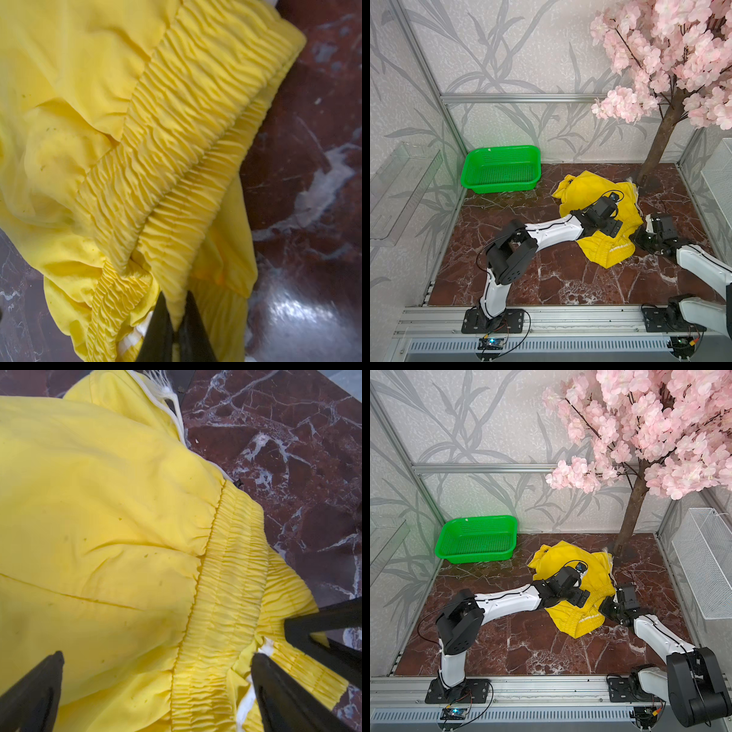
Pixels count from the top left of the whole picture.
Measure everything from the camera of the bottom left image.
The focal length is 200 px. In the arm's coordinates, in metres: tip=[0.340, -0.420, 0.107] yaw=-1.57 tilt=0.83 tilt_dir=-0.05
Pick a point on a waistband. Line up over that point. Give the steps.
Waistband: pixel (227, 574)
Where the gripper would land: (151, 654)
Gap right in the image ≈ 0.056 m
Gap up in the image ≈ 0.051 m
Image right, in the arm's axes = (cos(yaw), sin(yaw)) = (cos(-1.57), sin(-1.57)) = (0.001, -1.000)
Image up, in the arm's axes = (-sin(yaw), cos(yaw)) = (1.000, 0.001)
Move = gap right × image right + gap up × image up = 0.056 × (0.001, -1.000) + 0.051 × (1.000, 0.001) = (0.051, -0.056) m
Goal = tip + move = (0.340, -0.420) + (0.051, -0.056) = (0.391, -0.476) m
Distance to move = √(0.051² + (-0.056)²) = 0.076 m
Lined up to begin with (within 0.02 m)? 0.076 ≥ 0.02, so no
